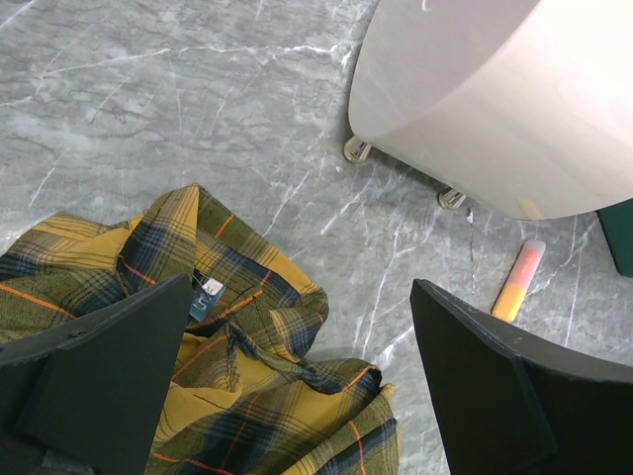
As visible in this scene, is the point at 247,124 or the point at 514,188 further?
the point at 247,124

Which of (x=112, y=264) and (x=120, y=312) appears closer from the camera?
(x=120, y=312)

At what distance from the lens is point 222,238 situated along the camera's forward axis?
29.3cm

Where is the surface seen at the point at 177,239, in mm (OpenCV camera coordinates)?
(-91, 0, 256)

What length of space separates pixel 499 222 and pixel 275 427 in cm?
35.1

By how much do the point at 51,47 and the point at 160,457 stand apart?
0.943ft

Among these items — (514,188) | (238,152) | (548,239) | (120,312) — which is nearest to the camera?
(120,312)

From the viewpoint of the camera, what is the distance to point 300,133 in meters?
0.35

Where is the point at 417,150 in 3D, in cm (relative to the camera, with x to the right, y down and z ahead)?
(7.6, -6.6, 28.5)

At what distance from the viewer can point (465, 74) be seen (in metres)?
0.21

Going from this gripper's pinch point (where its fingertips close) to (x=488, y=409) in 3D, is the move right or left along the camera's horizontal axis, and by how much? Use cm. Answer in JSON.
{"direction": "right", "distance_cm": 4.4}

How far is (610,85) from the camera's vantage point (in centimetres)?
20.5

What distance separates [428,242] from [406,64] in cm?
19.1

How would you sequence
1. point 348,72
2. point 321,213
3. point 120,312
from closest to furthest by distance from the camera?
point 120,312, point 321,213, point 348,72

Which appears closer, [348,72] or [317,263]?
[317,263]

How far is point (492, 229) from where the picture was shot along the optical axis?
0.46 meters

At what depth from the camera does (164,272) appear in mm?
244

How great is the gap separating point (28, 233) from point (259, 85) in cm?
21.3

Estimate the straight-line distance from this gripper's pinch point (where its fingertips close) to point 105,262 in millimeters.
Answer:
144

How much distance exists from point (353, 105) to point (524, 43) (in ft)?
0.58

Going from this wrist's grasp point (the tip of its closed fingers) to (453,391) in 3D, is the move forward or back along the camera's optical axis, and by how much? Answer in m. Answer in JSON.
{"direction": "back", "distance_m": 0.044}

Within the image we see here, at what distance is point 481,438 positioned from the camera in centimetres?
8.7

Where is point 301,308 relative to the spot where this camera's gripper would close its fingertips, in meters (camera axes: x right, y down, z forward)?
(-0.005, 0.034, 0.145)

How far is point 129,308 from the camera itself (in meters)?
0.11

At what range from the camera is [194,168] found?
0.31 metres

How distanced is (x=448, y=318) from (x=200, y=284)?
196mm

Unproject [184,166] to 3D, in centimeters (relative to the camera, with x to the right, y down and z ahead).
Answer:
(-10.2, -5.7, 30.3)
